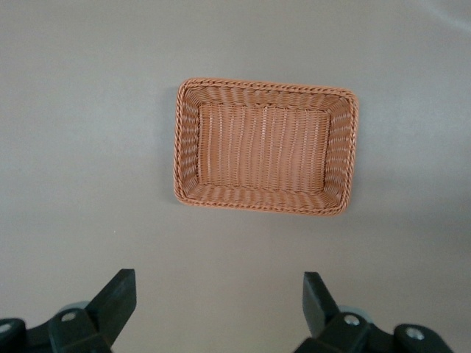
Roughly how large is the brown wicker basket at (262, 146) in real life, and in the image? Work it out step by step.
Physical size ≈ 34.0 cm
Edge pixels: (175, 139), (354, 153)
Apparent size = √((354 - 175)² + (153 - 139)²) = 180 px
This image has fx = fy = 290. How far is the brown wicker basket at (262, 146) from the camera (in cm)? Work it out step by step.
Depth = focal length · physical size / apparent size = 290 · 34.0 / 180 = 54.8 cm
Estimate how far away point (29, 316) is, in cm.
65.6
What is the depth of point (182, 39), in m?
0.58
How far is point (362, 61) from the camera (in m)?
0.58
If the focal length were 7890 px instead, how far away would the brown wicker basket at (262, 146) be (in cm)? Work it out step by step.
Depth = focal length · physical size / apparent size = 7890 · 34.0 / 180 = 1490.3 cm
